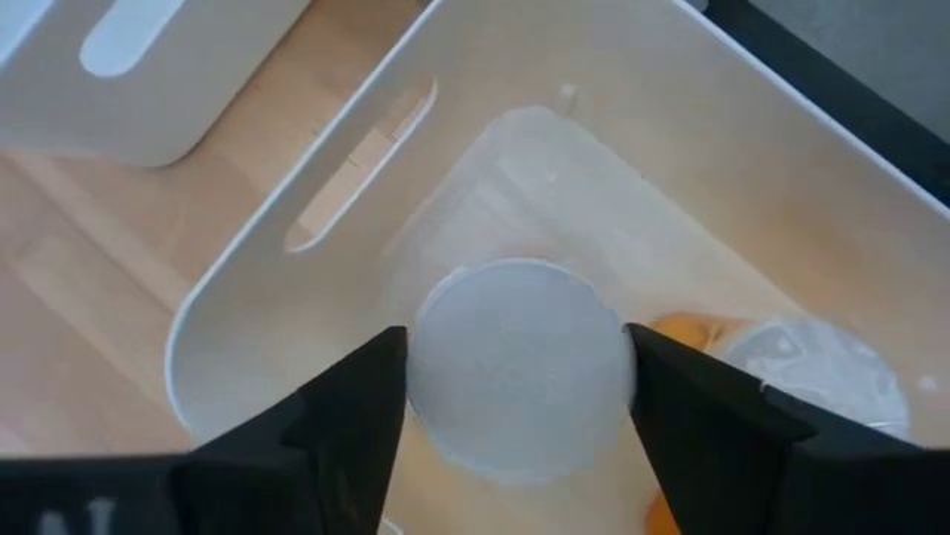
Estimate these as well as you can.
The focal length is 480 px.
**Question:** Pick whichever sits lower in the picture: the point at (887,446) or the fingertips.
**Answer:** the point at (887,446)

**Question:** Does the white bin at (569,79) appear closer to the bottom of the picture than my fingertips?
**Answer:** no

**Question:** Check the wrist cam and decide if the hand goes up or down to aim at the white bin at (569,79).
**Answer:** up

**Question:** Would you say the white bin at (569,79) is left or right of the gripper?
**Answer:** right

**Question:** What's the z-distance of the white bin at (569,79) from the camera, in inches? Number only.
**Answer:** 6.6

